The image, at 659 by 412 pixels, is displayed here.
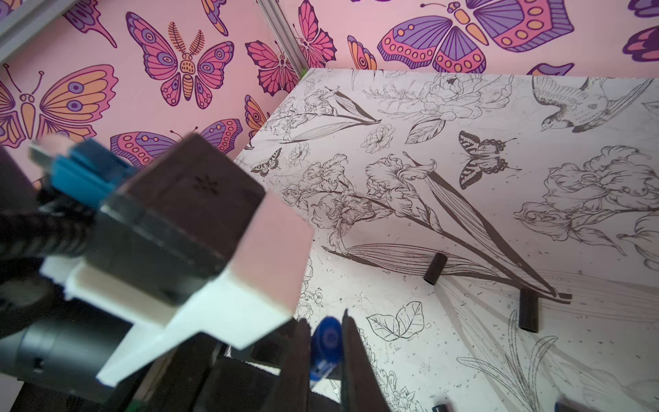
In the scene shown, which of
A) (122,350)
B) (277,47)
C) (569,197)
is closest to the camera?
(122,350)

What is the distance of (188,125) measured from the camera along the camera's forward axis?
1.937ft

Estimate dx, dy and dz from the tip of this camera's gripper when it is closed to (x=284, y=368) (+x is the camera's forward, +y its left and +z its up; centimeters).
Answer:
(-2.6, 1.0, 0.4)

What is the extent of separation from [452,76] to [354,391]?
491mm

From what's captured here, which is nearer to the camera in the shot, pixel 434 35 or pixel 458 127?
pixel 458 127

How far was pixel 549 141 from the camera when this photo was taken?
28.8 centimetres

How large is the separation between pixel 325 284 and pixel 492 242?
21.0 centimetres

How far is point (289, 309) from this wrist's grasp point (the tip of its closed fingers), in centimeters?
4.6

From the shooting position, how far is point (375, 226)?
0.34m

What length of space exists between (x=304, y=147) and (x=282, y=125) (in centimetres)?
13.2

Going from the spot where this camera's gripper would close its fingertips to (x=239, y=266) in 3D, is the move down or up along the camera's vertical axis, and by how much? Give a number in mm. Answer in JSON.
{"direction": "up", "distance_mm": 37}

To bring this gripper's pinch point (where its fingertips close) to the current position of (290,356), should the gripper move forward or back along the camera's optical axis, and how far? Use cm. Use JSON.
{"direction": "back", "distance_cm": 2.2}

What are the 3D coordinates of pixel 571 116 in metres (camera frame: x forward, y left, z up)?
(0.291, -0.311, 0.098)

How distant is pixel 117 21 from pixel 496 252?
733mm

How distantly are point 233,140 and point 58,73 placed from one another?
0.34 metres

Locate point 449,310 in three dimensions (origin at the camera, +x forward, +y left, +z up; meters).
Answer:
(0.249, -0.136, -0.111)

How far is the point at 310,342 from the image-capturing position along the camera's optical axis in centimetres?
8.0

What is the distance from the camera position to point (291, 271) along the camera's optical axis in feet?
0.20

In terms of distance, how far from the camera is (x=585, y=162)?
10.25 inches

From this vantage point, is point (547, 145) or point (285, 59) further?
point (285, 59)

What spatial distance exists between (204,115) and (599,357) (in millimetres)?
754

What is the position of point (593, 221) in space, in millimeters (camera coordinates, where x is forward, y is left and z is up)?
(232, -270, -20)

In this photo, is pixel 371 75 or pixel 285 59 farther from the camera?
pixel 285 59

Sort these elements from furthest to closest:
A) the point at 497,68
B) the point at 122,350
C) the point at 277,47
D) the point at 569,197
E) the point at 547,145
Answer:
the point at 277,47 > the point at 497,68 > the point at 547,145 > the point at 569,197 > the point at 122,350

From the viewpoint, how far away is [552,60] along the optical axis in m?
0.33

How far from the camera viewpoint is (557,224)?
0.800 ft

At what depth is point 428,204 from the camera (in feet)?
1.04
